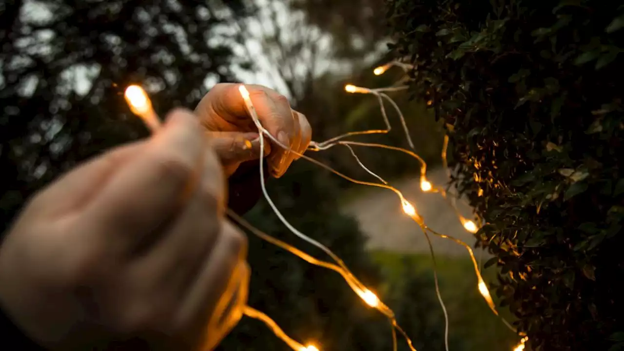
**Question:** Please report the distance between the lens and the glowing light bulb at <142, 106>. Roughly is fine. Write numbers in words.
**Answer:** twenty-eight centimetres

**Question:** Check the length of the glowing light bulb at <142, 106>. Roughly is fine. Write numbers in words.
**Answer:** two centimetres

